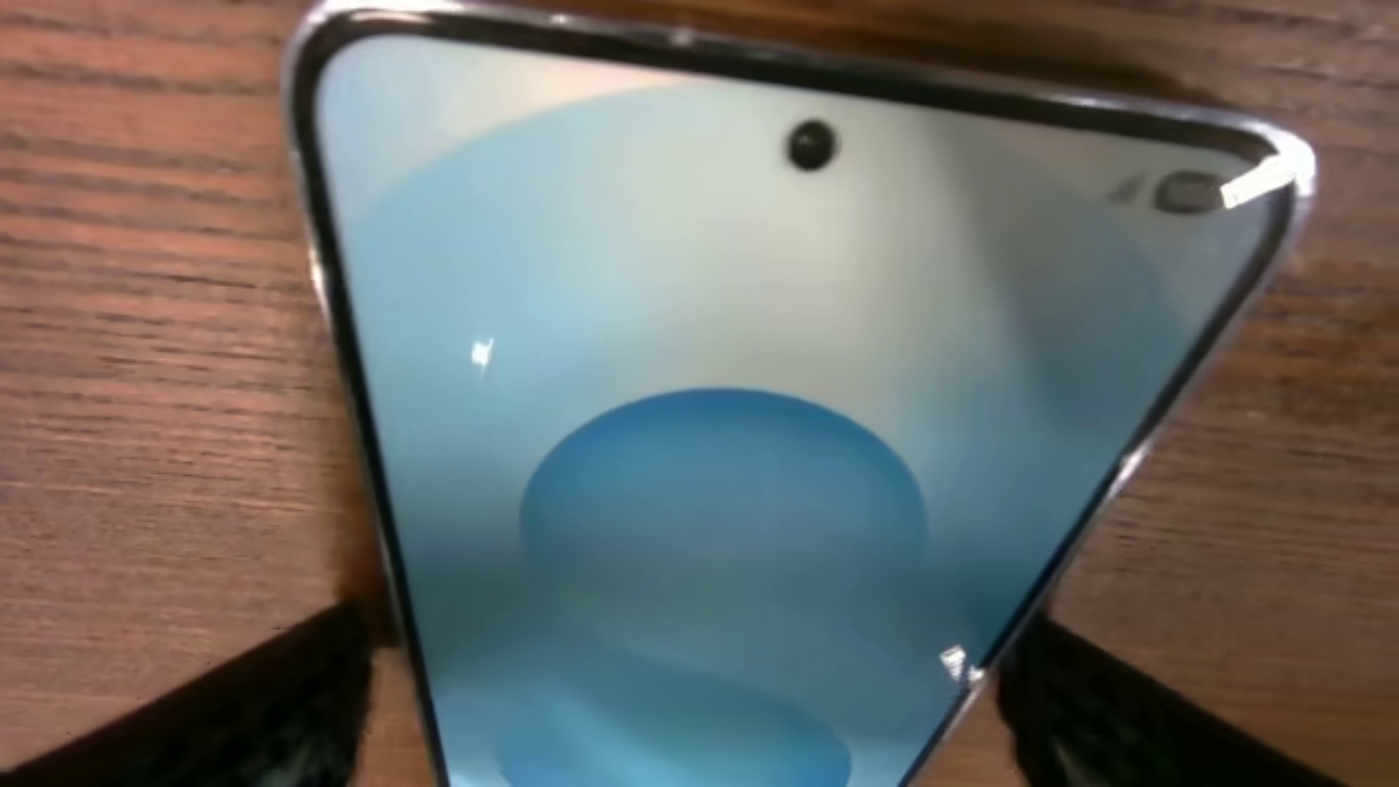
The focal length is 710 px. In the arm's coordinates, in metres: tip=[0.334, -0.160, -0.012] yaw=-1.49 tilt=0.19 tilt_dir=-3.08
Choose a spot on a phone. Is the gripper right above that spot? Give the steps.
Phone: pixel (779, 307)
Where the gripper would land: (694, 646)
Error right in the picture ≈ 0.007 m
Error up in the picture ≈ 0.055 m
Picture right, in the arm's axes = (cos(yaw), sin(yaw)) = (cos(-1.49), sin(-1.49)) = (0.081, -0.997)
Picture up, in the arm's axes = (-sin(yaw), cos(yaw)) = (0.997, 0.081)
Move = error right × picture right + error up × picture up = 0.007 × (0.081, -0.997) + 0.055 × (0.997, 0.081) = (0.055, -0.003) m
New position = tip + move = (0.334, -0.160) + (0.055, -0.003) = (0.389, -0.163) m
Distance to move = √(0.055² + (-0.003)²) = 0.055 m
Lined up (within 0.02 m)? 0.055 ≥ 0.02, so no
